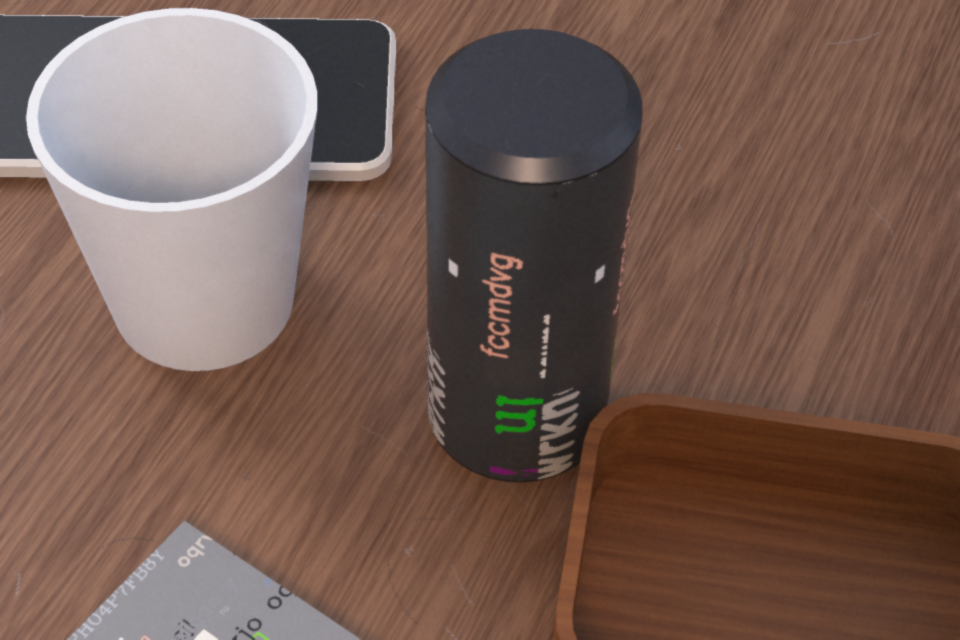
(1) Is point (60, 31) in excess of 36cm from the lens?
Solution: Yep
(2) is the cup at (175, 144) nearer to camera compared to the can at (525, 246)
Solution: Nope
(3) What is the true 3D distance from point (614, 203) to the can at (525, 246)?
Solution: About 2.4cm
